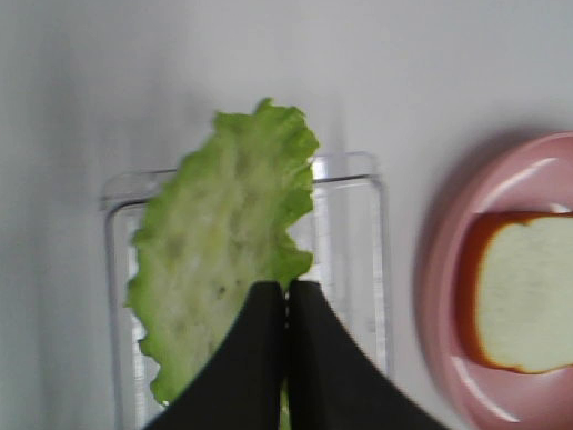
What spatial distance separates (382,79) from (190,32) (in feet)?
0.38

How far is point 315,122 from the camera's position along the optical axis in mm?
305

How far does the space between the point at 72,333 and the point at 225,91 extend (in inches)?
5.51

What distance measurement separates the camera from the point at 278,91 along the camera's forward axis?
29.3 cm

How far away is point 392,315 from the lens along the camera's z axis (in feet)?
1.12

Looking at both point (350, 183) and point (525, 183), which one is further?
point (525, 183)

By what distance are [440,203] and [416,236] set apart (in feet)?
0.09

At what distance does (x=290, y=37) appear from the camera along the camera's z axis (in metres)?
0.29

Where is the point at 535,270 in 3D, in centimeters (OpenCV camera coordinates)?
(15.6, 3.4, 35.0)

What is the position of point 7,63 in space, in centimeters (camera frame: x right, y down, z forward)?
(-12.4, -6.7, 24.0)

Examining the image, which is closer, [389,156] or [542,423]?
[389,156]

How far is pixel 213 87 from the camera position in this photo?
27.9 centimetres

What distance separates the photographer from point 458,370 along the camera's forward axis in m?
0.36

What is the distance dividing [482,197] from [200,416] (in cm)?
29.9

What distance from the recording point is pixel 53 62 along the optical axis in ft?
0.81

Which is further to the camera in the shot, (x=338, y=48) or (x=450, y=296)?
(x=450, y=296)

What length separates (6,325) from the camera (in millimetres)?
253

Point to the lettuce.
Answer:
[222, 229]
